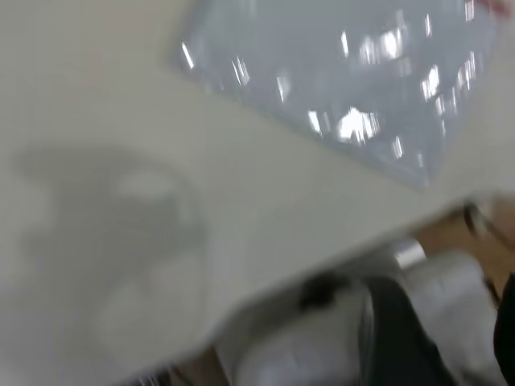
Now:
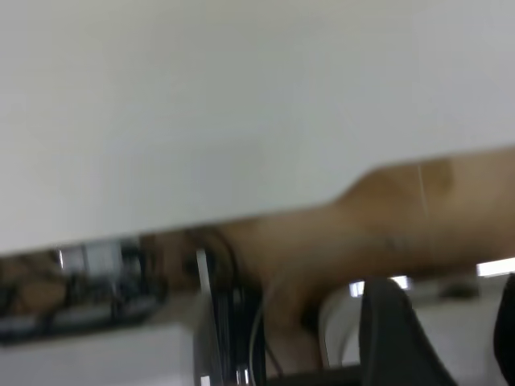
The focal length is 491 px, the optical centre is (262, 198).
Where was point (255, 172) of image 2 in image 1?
[134, 348]
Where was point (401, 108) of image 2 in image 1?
[244, 257]
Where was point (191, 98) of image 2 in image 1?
[56, 305]
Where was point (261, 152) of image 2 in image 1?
[135, 330]
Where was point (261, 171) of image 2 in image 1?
[139, 346]
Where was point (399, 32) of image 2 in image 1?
[229, 197]
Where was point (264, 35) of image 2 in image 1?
[112, 231]
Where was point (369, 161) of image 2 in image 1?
[229, 307]
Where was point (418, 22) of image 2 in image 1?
[242, 185]
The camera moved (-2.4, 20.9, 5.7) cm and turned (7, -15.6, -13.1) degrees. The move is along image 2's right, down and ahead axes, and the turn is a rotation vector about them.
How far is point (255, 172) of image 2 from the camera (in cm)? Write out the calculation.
Match in image 1: (134, 348)
Lens distortion: small
Without the rotation = (134, 348) rotated by (-7, 15.6, 13.1) degrees = (230, 390)
Disparity in y = 390 − 172 = 218 px
Pixels from centre = 390 − 198 = 192 px
Depth = (focal length × move down − pixels from centre × move ahead) / disparity = (491 × 20.9 − 192 × 5.7) / 218 = (10261.9 − 1094.4) / 218 = 9167.5 / 218 = 42.1 cm
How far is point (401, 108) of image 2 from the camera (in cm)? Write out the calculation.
Match in image 1: (244, 257)
Lens distortion: small
Without the rotation = (244, 257) rotated by (-7, 15.6, 13.1) degrees = (359, 331)
Disparity in y = 331 − 108 = 223 px
Pixels from centre = 331 − 198 = 133 px
Depth = (focal length × move down − pixels from centre × move ahead) / disparity = (491 × 20.9 − 133 × 5.7) / 223 = (10261.9 − 758.1) / 223 = 9503.8 / 223 = 42.6 cm
